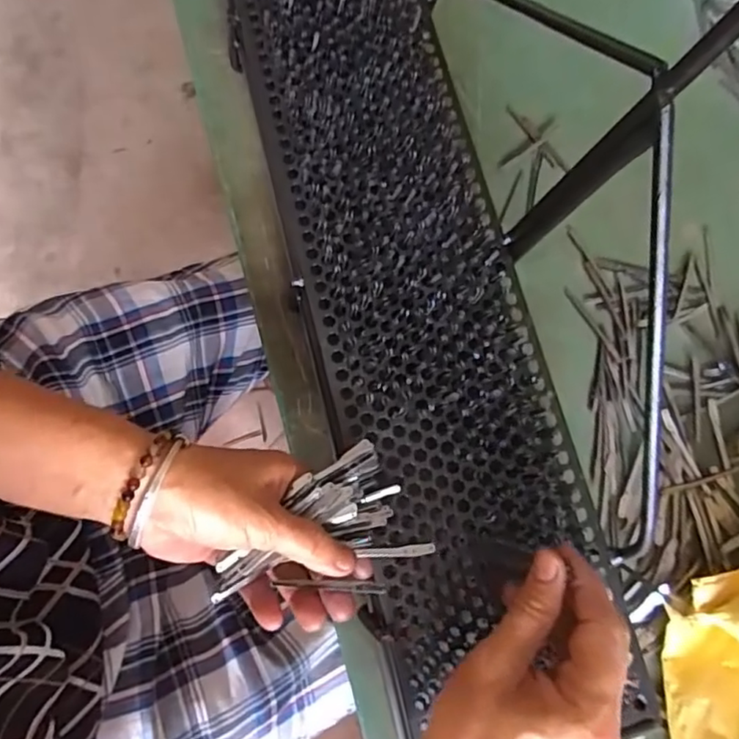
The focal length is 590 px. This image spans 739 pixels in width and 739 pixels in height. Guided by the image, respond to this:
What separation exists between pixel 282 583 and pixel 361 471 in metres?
0.074

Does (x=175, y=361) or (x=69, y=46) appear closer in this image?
(x=175, y=361)

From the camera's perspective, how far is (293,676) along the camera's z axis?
439 millimetres

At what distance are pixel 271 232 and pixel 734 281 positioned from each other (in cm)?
38.4

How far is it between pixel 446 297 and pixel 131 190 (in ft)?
3.031

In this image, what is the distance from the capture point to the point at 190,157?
3.580 feet

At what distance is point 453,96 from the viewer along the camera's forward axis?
424mm

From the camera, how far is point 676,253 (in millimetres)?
502

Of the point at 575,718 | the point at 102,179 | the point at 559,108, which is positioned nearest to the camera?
the point at 575,718

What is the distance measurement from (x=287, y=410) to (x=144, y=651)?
0.192 metres

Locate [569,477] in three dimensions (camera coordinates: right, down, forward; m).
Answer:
(0.122, 0.065, 0.377)

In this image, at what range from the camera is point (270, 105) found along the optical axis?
399 mm

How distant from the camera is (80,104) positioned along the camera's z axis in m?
1.156

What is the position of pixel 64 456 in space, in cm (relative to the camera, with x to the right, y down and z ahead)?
(-14.9, 4.2, 28.0)

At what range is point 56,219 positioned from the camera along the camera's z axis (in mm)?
1060

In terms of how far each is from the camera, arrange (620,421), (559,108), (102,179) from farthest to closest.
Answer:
(102,179) > (559,108) > (620,421)

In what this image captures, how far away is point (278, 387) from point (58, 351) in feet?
0.585

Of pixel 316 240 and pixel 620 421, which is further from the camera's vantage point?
pixel 620 421

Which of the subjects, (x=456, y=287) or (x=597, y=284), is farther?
(x=597, y=284)

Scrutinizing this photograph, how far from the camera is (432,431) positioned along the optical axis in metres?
0.368

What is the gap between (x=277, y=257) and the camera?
1.481 feet

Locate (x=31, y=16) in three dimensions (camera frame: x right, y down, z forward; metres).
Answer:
(-0.696, -0.726, 1.118)

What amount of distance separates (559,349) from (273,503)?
0.270 metres
